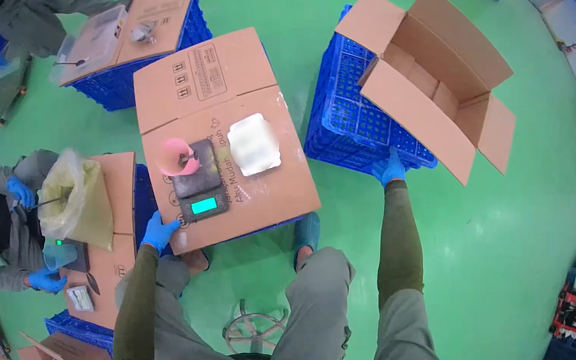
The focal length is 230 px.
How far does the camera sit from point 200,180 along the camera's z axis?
0.550m

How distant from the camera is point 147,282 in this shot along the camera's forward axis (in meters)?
0.374

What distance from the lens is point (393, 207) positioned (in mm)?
461

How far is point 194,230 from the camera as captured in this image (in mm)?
571

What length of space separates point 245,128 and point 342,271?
16.41 inches

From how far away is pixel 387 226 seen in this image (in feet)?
1.456

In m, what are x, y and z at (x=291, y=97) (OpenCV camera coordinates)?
(0.019, -0.433, 1.163)

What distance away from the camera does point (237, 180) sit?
0.590 m

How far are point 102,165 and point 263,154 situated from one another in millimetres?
501

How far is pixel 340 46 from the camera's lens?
0.672m

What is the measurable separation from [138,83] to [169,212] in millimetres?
420

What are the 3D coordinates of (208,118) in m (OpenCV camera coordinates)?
(-0.214, -0.170, 0.593)

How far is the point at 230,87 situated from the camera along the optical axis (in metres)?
0.606

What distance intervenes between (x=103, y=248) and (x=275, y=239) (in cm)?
66.0

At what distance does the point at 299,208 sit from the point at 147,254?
38.8cm

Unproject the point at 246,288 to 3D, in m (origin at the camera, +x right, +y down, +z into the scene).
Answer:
(-0.179, 0.472, 0.930)

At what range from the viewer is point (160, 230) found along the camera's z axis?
501 mm
